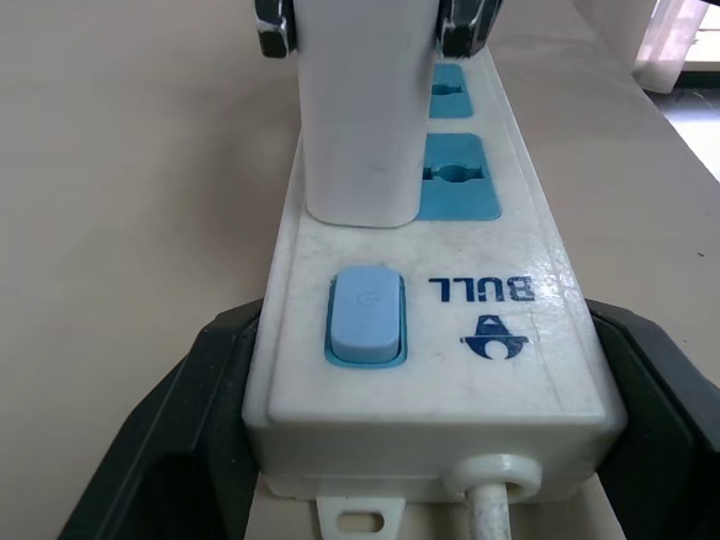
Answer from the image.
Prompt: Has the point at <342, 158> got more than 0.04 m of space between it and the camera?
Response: Yes

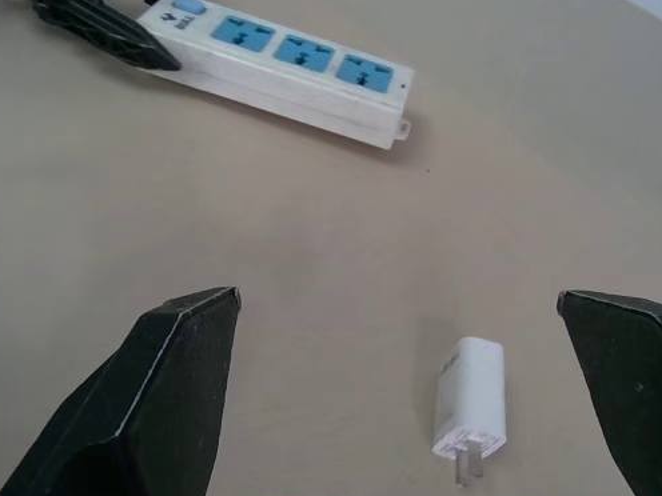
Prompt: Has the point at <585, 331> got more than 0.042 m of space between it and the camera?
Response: Yes

